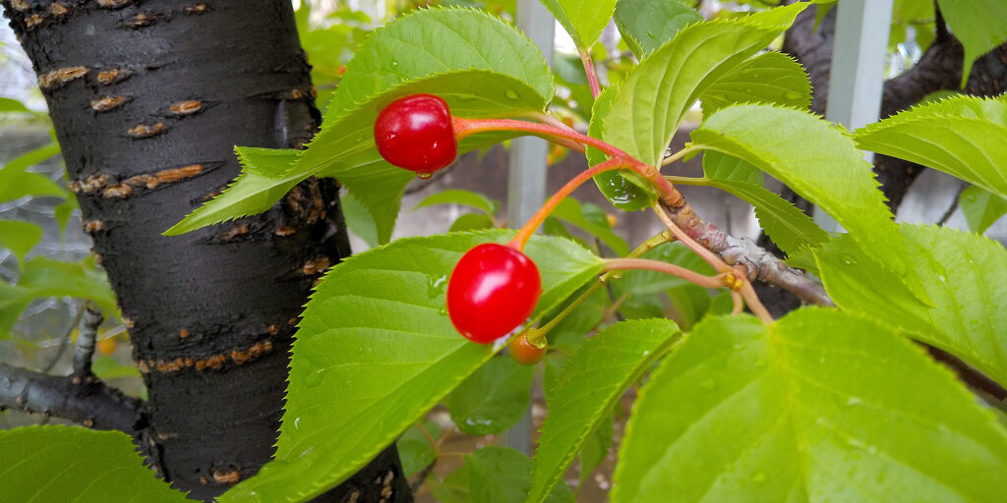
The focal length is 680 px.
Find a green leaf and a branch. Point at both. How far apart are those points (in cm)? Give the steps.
Green leaf: pixel (391, 78), depth ~ 13.9 cm
Branch: pixel (749, 256), depth ~ 13.7 cm
Offset across the image ~ 8.1 cm
Depth offset = 13.9 - 13.7 = 0.2 cm
Straight-line distance = sqrt(offset across the image**2 + depth offset**2) = sqrt(8.1**2 + 0.2**2) = 8.1 cm
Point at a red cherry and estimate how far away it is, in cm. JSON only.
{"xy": [492, 292], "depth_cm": 10.1}
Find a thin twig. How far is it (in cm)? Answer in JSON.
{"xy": [87, 342], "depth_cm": 22.9}
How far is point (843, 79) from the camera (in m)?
0.228
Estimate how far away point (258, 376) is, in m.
0.181
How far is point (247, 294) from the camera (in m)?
0.176
